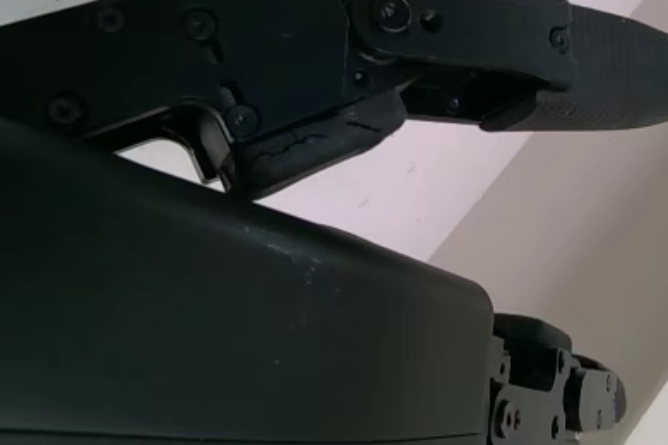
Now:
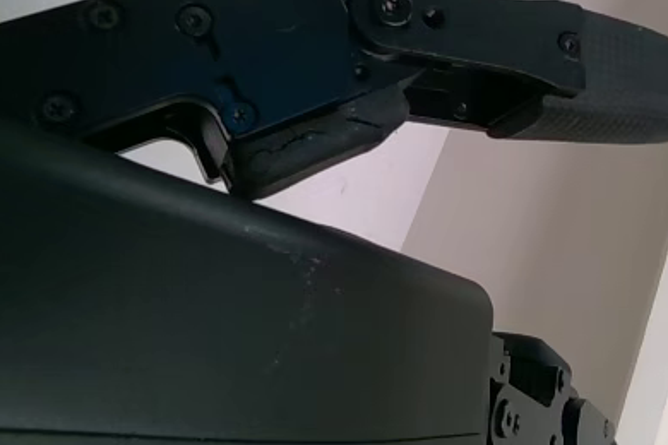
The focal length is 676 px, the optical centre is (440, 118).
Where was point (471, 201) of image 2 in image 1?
[524, 215]
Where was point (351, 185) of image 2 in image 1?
[420, 167]
